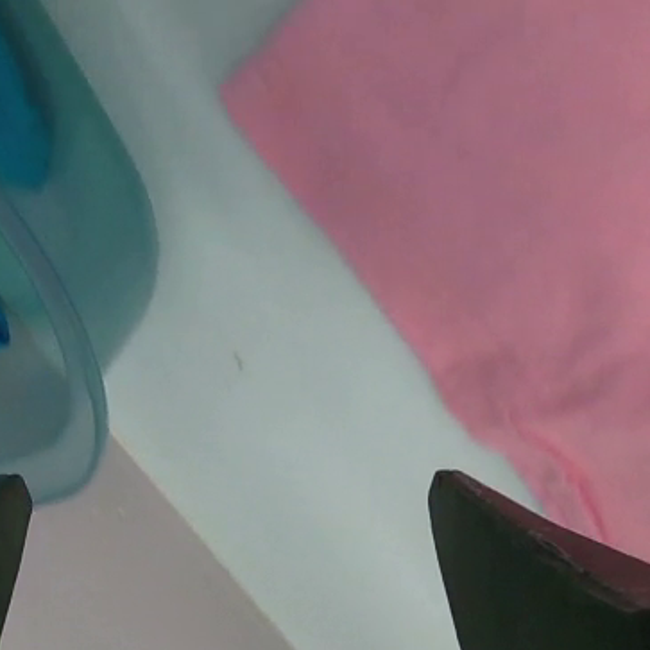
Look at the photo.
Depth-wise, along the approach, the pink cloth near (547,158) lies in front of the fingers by 0.062 m.
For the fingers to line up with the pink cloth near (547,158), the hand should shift 0.074 m to the right.
